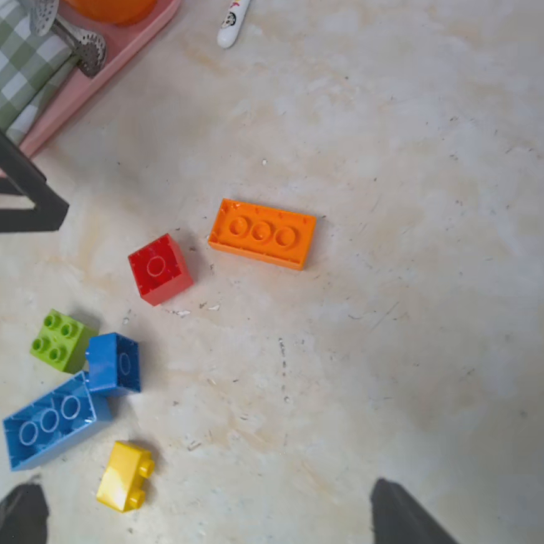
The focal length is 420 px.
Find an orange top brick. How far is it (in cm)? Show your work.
Pixel: (257, 232)
Opposite edges: (215, 220), (310, 244)
Apparent size = sqrt((310 - 215)**2 + (244 - 220)**2) = 98 px
Real size ~ 6.4 cm
Depth = focal length * real size / apparent size = 420 * 6.4 / 98 = 27.4 cm
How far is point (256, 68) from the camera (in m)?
0.33
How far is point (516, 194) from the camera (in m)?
0.24
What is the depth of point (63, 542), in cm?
25.1
